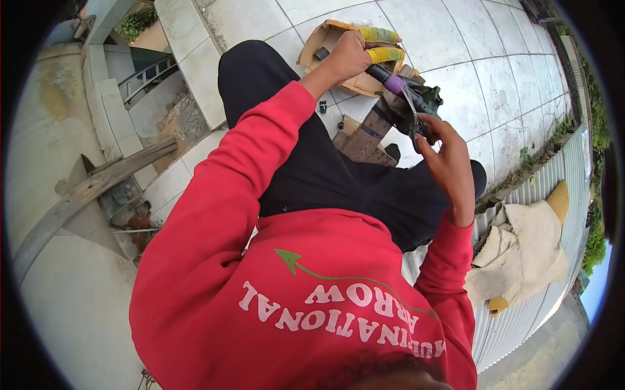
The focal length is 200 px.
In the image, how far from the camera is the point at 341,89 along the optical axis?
0.744 metres

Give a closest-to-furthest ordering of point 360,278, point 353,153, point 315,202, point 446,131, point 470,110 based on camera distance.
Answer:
point 360,278
point 446,131
point 315,202
point 353,153
point 470,110

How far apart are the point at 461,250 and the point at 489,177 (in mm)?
1046

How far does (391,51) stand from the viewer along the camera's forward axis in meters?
0.268

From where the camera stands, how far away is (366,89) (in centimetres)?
73.1

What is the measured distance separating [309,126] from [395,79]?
0.661 ft

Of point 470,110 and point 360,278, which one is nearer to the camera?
point 360,278

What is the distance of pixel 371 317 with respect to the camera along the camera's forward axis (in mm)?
178

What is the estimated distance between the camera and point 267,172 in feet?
1.135

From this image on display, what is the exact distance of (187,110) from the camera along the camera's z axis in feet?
2.991

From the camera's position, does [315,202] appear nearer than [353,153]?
Yes

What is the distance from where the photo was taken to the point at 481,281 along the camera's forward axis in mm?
779

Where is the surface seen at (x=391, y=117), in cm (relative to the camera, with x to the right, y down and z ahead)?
(19.8, -19.0, 44.2)

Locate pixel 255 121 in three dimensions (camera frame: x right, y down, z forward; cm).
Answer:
(-9.1, -12.0, 30.8)

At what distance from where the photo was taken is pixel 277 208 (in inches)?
16.53

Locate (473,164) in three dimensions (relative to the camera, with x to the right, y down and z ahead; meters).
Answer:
(0.502, -0.091, 0.463)

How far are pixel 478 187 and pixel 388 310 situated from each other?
0.535 m

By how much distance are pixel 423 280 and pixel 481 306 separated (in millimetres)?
1313

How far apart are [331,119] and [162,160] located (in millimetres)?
1086

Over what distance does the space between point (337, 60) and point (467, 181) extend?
0.938 feet

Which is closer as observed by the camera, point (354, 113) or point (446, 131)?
point (446, 131)

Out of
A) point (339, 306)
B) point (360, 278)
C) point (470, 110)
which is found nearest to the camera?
point (339, 306)

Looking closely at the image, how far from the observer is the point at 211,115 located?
757 mm
